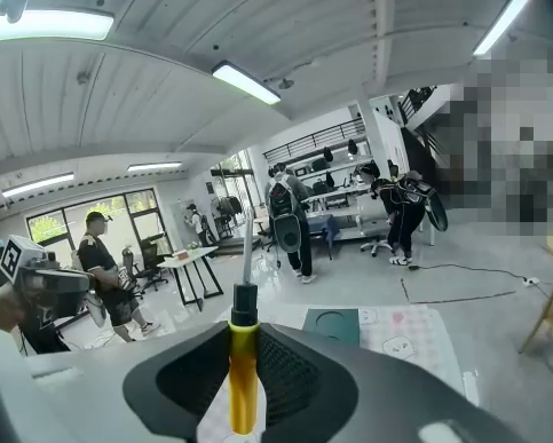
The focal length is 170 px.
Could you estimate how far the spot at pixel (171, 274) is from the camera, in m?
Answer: Close to 4.000 meters.
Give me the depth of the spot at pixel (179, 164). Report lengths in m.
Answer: 3.443 meters or so.
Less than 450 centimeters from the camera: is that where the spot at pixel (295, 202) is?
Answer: yes
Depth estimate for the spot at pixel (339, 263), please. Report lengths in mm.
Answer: Somewhere near 2545 millimeters.
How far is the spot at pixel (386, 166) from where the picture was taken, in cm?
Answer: The depth is 291.5 centimeters.
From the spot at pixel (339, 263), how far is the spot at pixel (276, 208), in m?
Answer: Estimated: 1.279 meters.
